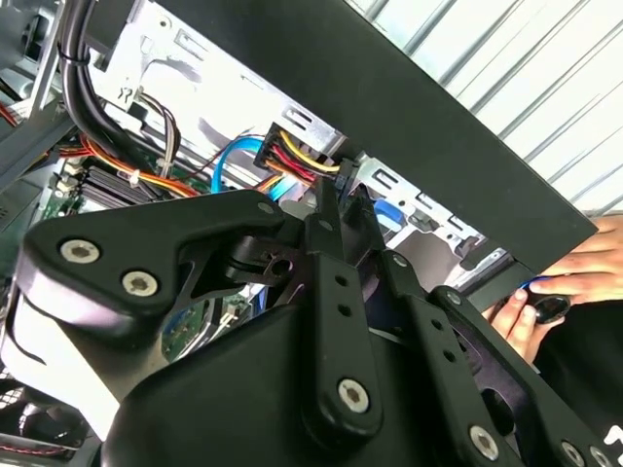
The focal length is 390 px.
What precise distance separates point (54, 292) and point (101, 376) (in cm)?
1.6

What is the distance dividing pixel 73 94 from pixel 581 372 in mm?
667

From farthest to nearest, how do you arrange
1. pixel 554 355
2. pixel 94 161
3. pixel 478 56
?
1. pixel 554 355
2. pixel 94 161
3. pixel 478 56

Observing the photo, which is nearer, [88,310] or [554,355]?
[88,310]

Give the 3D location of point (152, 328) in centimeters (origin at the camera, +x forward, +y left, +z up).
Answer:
(7.0, 2.9, -1.8)

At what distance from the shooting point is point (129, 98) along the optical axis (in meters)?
0.246

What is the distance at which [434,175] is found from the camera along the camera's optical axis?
16.2 cm

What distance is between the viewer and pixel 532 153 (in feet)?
1.148

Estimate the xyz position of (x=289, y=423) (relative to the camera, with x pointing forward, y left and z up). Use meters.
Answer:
(0.062, 0.003, -0.031)

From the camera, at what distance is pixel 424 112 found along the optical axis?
14.5 centimetres

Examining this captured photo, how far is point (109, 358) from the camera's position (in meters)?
0.068

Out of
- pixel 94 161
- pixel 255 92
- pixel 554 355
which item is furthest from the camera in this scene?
pixel 554 355

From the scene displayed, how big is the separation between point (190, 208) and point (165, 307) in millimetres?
33

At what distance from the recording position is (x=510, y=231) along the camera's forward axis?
182 millimetres

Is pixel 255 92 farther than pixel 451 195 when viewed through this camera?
No

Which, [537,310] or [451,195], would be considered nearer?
[451,195]

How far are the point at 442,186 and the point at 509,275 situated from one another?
0.234ft

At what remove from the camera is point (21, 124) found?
19.3 centimetres

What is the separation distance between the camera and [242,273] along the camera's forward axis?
0.374 feet

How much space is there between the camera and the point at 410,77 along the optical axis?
5.38 inches

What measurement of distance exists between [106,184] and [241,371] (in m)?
0.314

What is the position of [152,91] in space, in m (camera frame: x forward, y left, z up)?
(0.303, 0.126, 0.111)

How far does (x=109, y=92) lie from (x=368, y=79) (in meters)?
0.187
